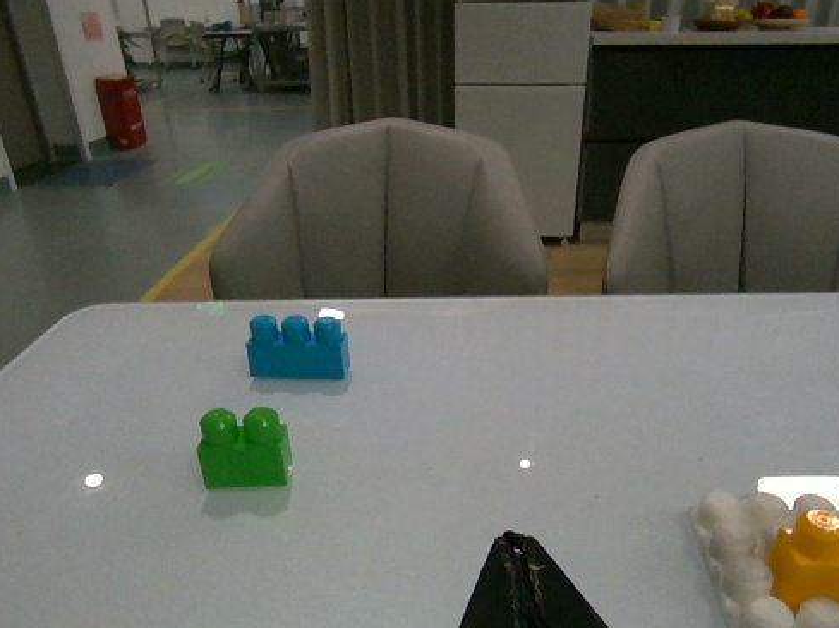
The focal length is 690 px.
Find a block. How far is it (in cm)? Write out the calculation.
Pixel: (289, 350)
Endpoints: (247, 345), (347, 349)
Size in pixels = sqrt((347 - 247)^2 + (349 - 345)^2) = 100 px
True size: about 9.6 cm
Depth = focal length * true size / size in pixels = 690 * 9.6 / 100 = 66.2 cm
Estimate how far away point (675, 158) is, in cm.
96.4
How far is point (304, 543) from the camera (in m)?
0.48
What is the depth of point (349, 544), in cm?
47.6
